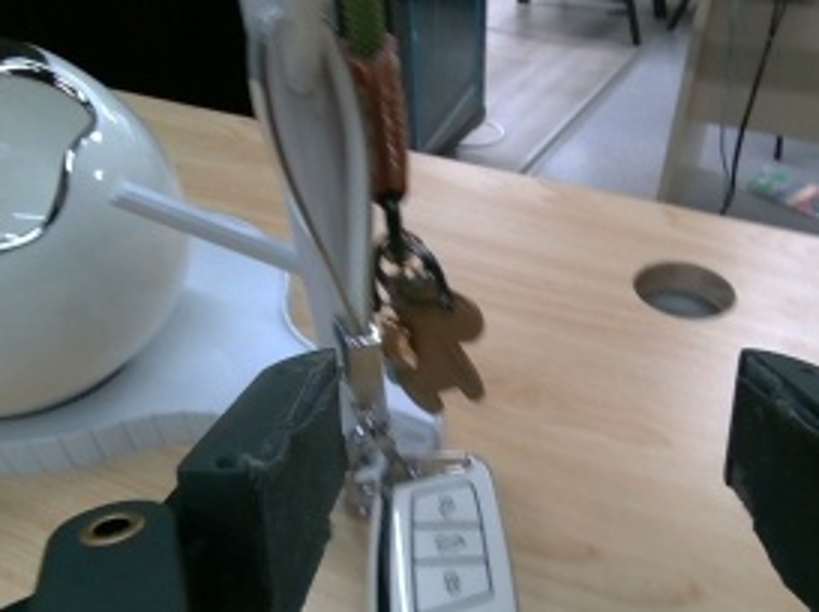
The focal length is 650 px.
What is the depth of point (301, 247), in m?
0.177
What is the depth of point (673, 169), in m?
1.489
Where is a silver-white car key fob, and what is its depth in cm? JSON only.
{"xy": [445, 595], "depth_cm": 17.0}
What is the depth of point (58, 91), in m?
0.206
